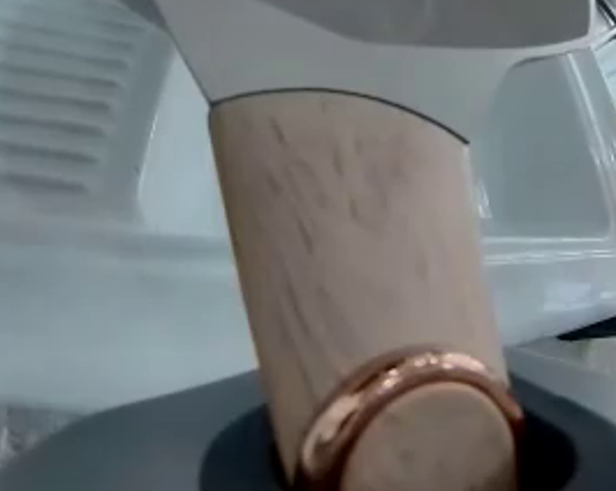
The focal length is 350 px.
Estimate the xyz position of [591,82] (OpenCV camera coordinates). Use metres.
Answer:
(0.330, -0.186, 0.291)

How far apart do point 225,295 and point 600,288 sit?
28.9cm

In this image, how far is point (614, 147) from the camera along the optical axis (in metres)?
0.276

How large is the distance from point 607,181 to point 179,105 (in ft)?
1.287

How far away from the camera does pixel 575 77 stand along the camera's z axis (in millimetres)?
292

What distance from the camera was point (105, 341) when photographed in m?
0.140

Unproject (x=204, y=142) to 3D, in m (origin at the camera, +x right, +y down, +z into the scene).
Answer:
(-0.066, -0.062, 0.218)

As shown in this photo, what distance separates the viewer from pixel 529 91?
0.932 ft

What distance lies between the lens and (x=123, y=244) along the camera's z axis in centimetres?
16.4

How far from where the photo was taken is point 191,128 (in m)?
0.214

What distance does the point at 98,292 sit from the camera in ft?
0.487

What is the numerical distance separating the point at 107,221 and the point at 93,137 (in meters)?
0.050

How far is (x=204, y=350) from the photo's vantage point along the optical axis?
151mm

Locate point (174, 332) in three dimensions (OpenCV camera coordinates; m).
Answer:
(-0.056, 0.037, 0.152)

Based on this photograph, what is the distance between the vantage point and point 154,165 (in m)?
0.191
